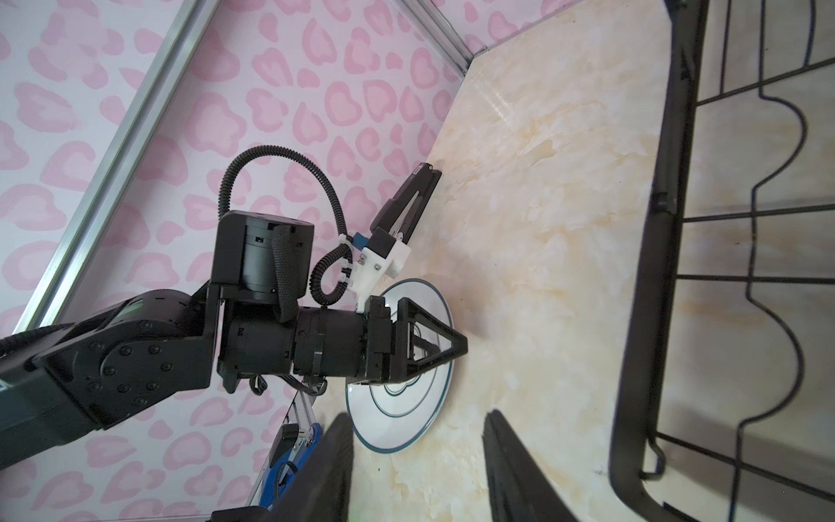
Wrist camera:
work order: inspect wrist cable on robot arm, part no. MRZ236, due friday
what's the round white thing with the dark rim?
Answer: a plate
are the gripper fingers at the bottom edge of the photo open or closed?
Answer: open
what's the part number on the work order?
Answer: the part number is MRZ236.
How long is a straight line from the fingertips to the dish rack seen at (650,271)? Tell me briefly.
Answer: approx 159 millimeters
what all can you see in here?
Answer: a robot arm, a plate, a black wire rack, a marbled tabletop, heart-patterned walls and metal rails
